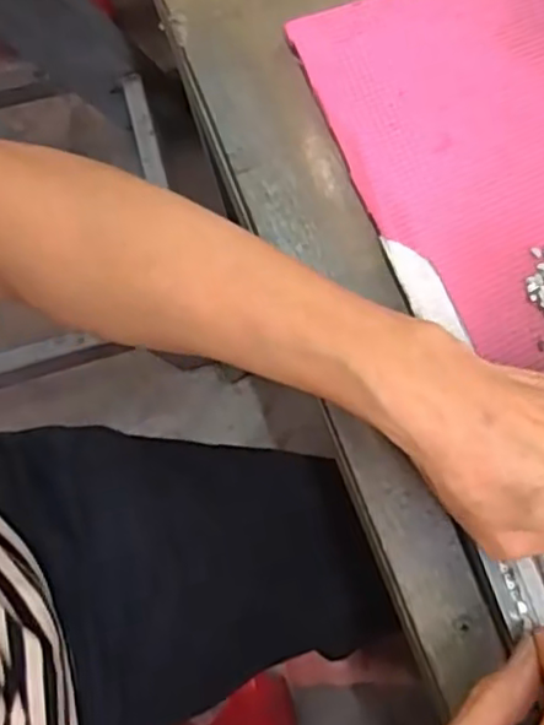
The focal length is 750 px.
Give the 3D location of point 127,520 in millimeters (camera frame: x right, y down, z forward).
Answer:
(-100, 110, 581)

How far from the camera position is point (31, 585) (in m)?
0.46

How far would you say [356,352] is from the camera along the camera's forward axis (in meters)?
0.29

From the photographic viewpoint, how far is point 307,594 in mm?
592

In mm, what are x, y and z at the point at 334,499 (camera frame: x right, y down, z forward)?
(52, 106, 612)

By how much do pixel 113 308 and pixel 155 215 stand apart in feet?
0.14

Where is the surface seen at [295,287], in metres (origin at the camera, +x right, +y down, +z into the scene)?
(0.010, -0.031, 0.301)

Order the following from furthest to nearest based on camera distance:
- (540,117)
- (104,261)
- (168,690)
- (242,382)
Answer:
(242,382)
(168,690)
(540,117)
(104,261)

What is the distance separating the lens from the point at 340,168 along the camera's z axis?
0.41 metres

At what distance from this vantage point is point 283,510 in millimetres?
607

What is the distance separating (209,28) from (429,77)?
0.13 m

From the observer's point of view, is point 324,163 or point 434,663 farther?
point 324,163

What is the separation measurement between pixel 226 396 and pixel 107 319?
0.78m

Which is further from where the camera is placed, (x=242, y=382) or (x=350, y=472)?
(x=242, y=382)

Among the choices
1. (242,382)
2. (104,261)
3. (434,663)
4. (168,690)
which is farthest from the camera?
(242,382)

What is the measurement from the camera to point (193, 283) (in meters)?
0.30

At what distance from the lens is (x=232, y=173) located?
409mm

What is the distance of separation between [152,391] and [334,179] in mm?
738

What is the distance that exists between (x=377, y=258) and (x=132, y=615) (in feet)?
1.08

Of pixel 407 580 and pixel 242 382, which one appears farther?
pixel 242 382

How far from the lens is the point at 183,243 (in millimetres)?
303

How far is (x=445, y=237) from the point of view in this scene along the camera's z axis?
14.99 inches

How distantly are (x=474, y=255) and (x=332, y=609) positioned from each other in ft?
1.07
